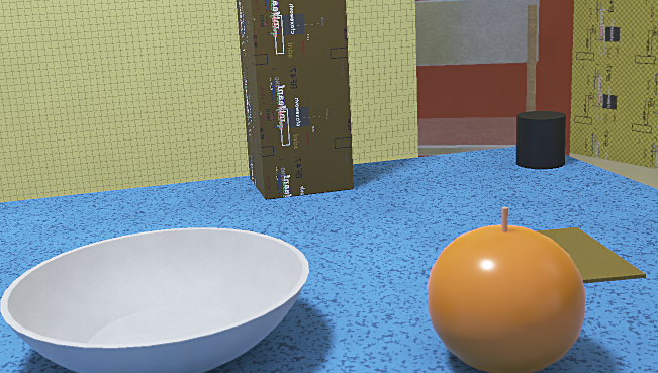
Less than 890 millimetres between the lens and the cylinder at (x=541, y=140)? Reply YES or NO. YES
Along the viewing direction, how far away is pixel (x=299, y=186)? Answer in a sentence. From the lens, pixel (x=299, y=186) is about 593 millimetres away.
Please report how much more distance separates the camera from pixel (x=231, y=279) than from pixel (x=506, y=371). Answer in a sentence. Seen from the camera, pixel (x=231, y=279) lies further off than pixel (x=506, y=371) by about 90 millimetres.
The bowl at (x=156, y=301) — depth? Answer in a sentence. The camera is separated from the bowl at (x=156, y=301) by 393 millimetres.
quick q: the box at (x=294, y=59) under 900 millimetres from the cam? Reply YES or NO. YES
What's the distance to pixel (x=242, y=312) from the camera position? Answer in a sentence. From the viewpoint of this photo, pixel (x=242, y=312) is 376 millimetres away.
